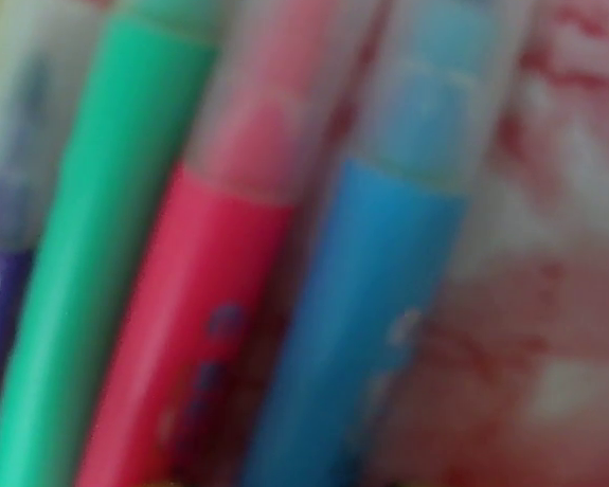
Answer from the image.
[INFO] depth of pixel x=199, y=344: 3.4 inches
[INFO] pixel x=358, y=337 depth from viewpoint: 3.1 inches
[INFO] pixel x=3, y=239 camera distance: 3.6 inches
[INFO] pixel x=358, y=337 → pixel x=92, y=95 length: 1.7 inches
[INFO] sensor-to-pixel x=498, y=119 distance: 3.2 inches
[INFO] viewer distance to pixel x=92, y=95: 3.2 inches
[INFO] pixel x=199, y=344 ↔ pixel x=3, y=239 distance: 1.3 inches
